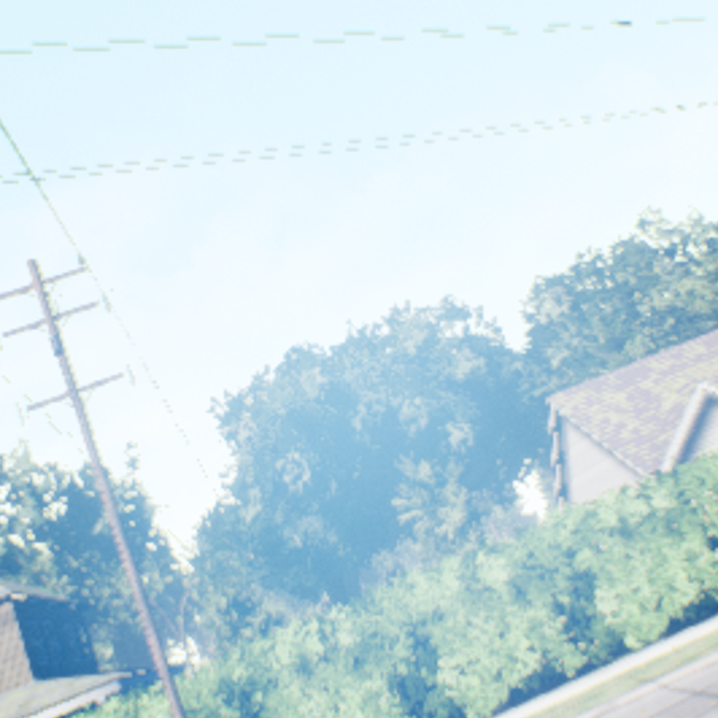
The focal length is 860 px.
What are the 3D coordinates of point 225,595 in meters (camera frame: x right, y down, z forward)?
(-8.86, 15.61, 56.63)

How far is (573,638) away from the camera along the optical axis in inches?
761

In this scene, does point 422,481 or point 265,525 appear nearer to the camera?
point 422,481

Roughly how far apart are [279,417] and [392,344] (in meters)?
15.6

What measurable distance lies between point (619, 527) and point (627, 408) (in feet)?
49.7

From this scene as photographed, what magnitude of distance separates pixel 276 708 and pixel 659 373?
22.4 metres

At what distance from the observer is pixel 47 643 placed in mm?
31447

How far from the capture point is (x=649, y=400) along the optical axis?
109ft

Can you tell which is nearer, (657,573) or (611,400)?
(657,573)

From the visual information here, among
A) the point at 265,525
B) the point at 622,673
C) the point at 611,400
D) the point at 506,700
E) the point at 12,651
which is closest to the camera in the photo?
the point at 622,673

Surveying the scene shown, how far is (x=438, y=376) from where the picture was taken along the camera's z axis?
79408mm

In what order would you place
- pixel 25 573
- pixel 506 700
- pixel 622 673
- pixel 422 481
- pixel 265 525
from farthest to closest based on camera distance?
pixel 25 573 → pixel 265 525 → pixel 422 481 → pixel 506 700 → pixel 622 673

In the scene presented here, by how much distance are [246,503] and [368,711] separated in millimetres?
49233

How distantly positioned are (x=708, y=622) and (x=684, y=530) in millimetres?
1911

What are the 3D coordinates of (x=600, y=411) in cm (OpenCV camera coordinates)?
(924, 206, 3345)

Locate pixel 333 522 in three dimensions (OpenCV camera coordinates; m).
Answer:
(-2.02, 12.43, 65.31)

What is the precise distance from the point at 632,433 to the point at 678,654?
1649cm

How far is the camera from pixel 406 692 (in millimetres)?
18937

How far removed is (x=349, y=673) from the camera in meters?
17.4

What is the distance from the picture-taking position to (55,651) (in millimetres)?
32571

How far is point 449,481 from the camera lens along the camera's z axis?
42046 mm

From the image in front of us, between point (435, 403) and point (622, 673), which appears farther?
point (435, 403)

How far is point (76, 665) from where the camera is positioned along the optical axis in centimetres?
3439
